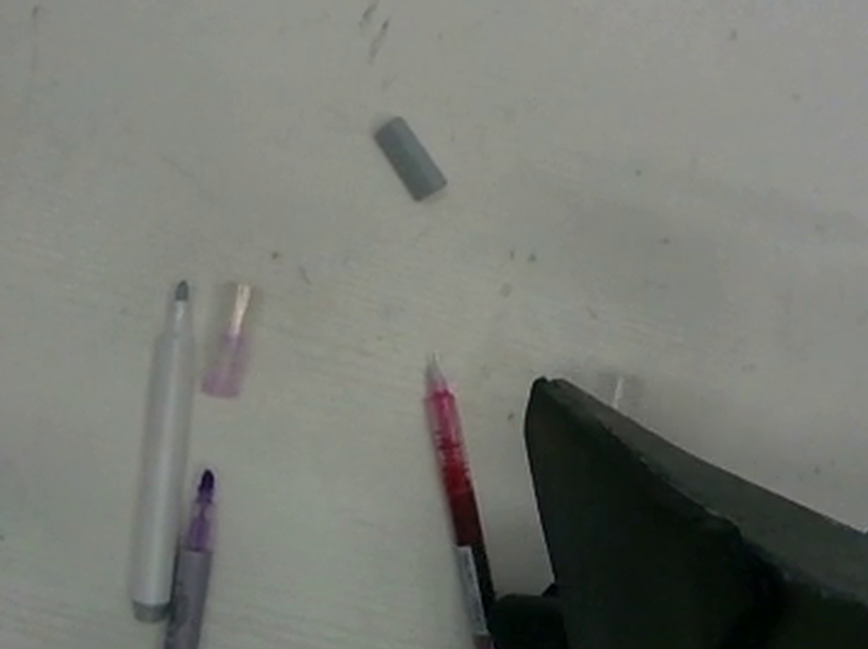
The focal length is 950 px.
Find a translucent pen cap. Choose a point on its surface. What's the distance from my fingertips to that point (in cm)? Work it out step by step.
Where the fingertips would meet: pixel (259, 397), depth: about 14.8 cm
Translucent pen cap: pixel (229, 360), depth: about 32.7 cm
Ahead = object depth - fingertip depth = 32.7 - 14.8 = 17.9 cm
Right of the fingertips: about -2.0 cm
Down from the fingertips: about 1.7 cm
Distance = sqrt(ahead^2 + right^2 + down^2) = sqrt(17.9^2 + (-2.0)^2 + 1.7^2) = 18.1 cm
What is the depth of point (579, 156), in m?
0.357
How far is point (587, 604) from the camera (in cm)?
12.1
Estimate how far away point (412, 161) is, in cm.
34.2
